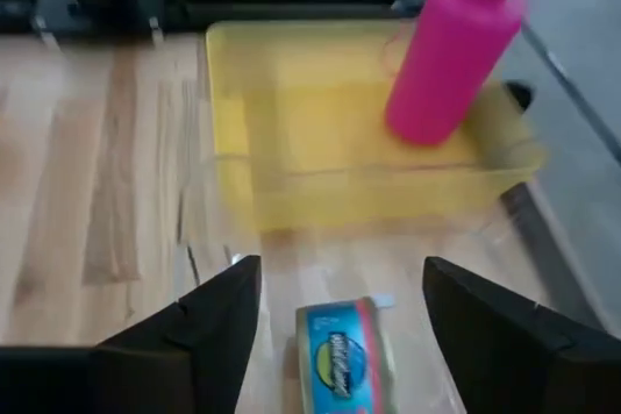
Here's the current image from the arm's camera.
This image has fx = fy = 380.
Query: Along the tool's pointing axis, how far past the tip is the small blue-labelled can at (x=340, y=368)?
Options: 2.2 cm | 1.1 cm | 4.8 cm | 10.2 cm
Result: 4.8 cm
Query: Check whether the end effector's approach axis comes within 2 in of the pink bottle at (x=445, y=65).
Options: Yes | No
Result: No
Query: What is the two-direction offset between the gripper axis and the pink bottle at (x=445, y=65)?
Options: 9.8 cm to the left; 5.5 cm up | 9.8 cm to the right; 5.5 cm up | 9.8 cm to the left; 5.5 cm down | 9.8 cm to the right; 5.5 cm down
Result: 9.8 cm to the right; 5.5 cm up
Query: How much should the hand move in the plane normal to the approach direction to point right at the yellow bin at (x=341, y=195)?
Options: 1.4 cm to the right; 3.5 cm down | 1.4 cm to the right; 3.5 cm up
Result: 1.4 cm to the right; 3.5 cm down
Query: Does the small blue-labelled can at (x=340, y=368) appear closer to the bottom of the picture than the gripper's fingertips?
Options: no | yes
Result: yes
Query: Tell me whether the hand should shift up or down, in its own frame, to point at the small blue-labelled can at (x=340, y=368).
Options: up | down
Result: down
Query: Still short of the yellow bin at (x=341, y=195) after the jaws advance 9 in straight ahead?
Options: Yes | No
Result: No
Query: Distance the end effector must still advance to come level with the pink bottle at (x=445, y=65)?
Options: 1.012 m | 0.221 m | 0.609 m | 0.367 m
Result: 0.221 m
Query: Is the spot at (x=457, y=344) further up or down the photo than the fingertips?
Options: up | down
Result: down
